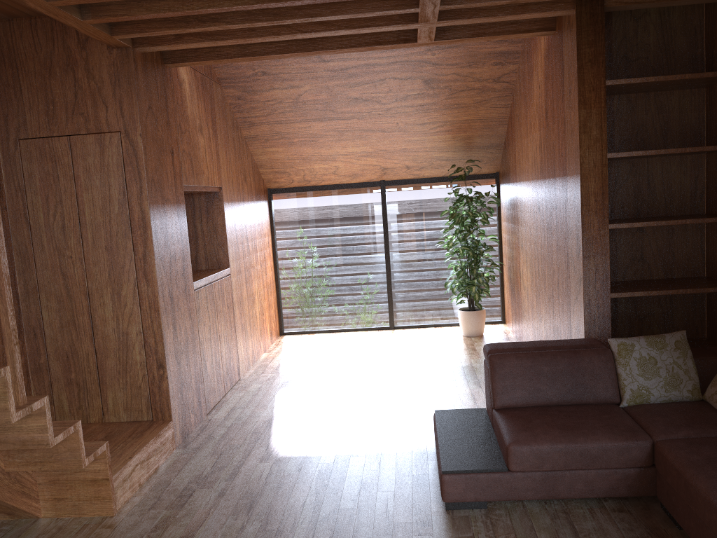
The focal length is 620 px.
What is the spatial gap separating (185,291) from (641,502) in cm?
281

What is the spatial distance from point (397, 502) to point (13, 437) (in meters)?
1.63

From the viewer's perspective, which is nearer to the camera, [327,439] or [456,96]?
[327,439]

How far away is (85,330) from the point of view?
3.61 m

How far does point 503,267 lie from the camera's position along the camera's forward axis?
21.0ft

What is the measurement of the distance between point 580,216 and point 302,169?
338 cm

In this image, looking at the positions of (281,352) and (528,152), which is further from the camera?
(281,352)

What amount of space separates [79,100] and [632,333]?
3520 mm

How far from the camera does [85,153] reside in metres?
3.48

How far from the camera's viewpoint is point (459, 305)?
6499 millimetres

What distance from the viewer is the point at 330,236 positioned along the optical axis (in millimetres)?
6497

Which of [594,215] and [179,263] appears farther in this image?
[179,263]

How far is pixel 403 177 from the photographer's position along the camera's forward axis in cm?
633

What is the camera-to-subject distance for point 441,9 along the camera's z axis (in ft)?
10.1

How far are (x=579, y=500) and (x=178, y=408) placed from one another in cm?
231

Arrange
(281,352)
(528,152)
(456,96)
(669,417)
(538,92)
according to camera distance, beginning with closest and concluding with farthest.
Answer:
(669,417) < (538,92) < (528,152) < (456,96) < (281,352)

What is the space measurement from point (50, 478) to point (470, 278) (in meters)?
4.03

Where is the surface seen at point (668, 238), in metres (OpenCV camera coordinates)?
(1.81, -0.21, 3.75)

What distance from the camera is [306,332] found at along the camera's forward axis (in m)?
6.62

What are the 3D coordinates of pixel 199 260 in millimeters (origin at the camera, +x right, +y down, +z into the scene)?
(-1357, -93, 4969)

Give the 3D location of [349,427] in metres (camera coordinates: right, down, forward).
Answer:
(-0.12, 0.95, 3.82)

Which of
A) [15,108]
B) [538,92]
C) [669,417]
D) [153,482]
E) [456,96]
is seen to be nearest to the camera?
[669,417]

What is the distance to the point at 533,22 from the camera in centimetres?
367
